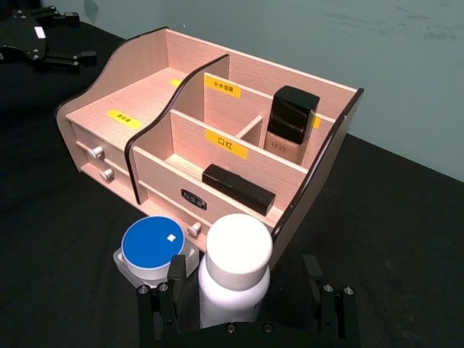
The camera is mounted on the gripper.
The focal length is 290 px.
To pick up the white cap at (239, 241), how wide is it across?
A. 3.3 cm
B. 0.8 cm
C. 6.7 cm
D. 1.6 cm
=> A. 3.3 cm
